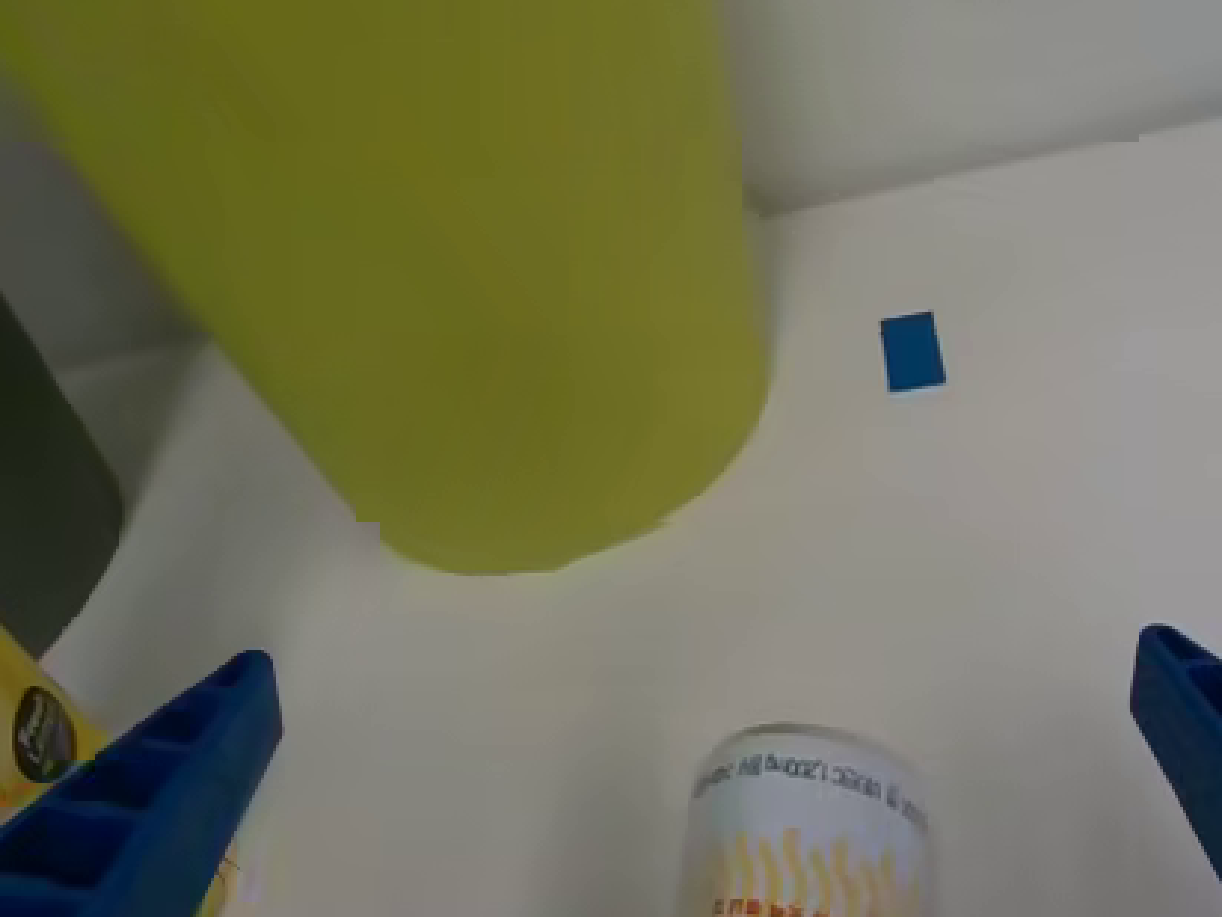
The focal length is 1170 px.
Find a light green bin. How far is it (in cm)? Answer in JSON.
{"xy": [446, 158], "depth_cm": 26.4}
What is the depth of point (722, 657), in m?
0.320
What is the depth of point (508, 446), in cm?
32.7
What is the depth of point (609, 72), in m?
0.277
